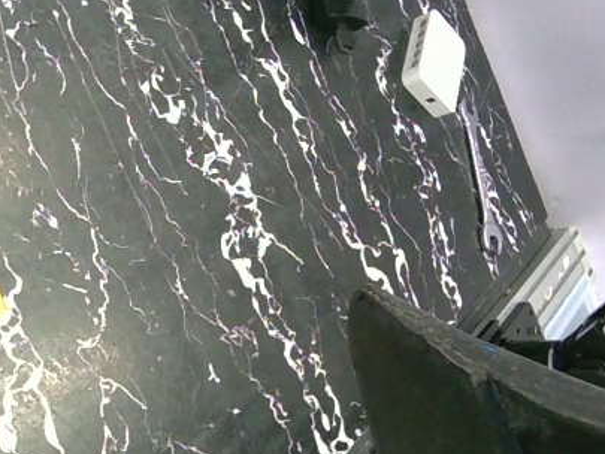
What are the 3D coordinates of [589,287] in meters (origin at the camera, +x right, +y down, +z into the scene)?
(0.380, 0.082, 0.978)

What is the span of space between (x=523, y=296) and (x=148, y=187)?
0.543 meters

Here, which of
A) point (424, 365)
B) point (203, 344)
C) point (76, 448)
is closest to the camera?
point (424, 365)

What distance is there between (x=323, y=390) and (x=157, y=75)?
11.43 inches

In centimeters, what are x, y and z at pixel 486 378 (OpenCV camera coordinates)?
(2.4, 2.1, 9.6)

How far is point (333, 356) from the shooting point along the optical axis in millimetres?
571

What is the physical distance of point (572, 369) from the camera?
684 millimetres

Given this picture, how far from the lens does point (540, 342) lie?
0.742 meters

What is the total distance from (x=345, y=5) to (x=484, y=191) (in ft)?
0.982

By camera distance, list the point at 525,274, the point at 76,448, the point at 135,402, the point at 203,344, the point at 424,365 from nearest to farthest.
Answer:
the point at 424,365
the point at 76,448
the point at 135,402
the point at 203,344
the point at 525,274

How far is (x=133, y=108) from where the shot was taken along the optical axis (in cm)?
45.2

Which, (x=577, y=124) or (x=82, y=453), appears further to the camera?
(x=577, y=124)

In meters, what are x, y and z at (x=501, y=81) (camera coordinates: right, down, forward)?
(0.251, -0.190, 0.907)

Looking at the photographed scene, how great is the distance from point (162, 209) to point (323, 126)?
21.1 cm

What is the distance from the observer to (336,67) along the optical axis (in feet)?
2.103

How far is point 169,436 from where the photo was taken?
17.05 inches

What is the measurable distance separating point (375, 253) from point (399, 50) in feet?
0.782

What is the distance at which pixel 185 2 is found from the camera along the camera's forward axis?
0.509 m

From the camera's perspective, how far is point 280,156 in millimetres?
561

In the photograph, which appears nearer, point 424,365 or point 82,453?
point 424,365

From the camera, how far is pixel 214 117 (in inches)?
20.12

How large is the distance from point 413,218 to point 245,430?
305mm

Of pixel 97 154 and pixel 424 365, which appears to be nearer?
pixel 424 365
